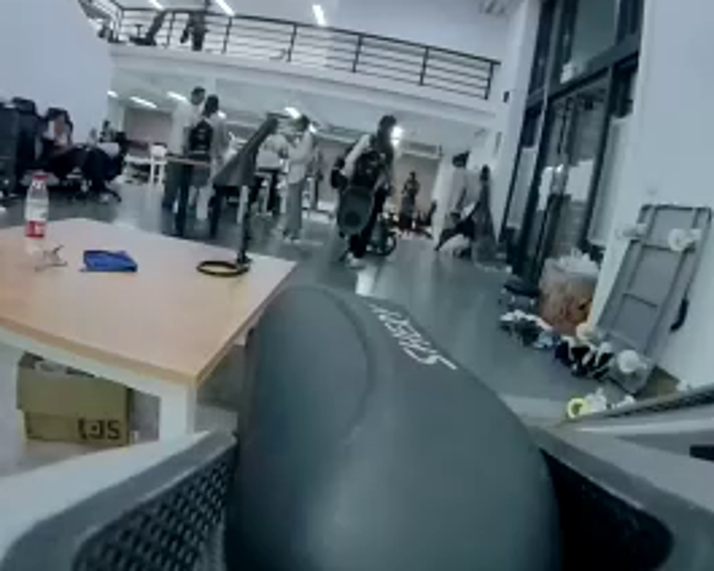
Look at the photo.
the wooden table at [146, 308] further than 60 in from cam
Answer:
no
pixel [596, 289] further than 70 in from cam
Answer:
yes
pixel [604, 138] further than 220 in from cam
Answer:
no
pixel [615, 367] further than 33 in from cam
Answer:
yes
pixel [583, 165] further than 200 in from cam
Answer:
no
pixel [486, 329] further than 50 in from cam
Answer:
yes
